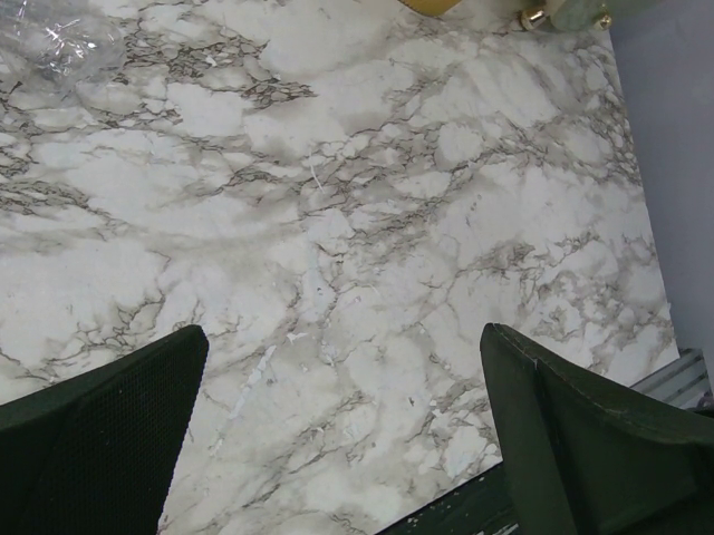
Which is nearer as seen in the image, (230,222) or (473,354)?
(230,222)

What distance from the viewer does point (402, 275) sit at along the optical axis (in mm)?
450

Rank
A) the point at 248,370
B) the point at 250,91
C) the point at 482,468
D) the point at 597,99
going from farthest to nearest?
1. the point at 597,99
2. the point at 482,468
3. the point at 250,91
4. the point at 248,370

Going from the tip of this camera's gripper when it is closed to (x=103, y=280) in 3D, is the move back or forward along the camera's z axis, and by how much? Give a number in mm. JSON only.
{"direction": "forward", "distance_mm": 166}

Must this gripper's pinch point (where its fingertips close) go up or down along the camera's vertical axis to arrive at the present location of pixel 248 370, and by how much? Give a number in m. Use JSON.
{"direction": "down", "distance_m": 0.056}

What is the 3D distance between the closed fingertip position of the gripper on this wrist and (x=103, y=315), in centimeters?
22.8

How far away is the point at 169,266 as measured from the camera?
339 mm

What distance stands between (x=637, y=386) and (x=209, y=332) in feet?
1.919

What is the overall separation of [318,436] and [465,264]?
229mm

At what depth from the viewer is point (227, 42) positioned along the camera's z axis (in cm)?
38.6

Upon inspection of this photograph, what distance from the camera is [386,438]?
416mm

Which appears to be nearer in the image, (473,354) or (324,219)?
(324,219)

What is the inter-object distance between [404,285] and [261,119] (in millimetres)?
191

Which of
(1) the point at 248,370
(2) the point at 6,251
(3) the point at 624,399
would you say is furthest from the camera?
(1) the point at 248,370

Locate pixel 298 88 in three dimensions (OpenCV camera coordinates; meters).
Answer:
(-0.050, -0.153, 0.417)

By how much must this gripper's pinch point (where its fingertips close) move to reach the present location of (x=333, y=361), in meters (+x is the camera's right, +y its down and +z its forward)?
(-0.015, 0.057, 0.249)

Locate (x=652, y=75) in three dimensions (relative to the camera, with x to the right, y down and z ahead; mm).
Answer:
(457, -298, 736)

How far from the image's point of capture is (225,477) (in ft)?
1.113

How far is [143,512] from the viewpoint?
0.106 m

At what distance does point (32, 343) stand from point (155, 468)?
0.752 ft

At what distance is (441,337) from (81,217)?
31.7 cm

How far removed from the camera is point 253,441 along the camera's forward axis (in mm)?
353

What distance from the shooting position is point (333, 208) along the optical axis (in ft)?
1.374

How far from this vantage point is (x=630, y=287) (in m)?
0.672

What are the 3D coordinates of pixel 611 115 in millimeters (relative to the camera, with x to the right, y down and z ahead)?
(378, -225, 708)

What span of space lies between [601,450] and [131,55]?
37.9 cm

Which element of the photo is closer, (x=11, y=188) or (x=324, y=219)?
(x=11, y=188)
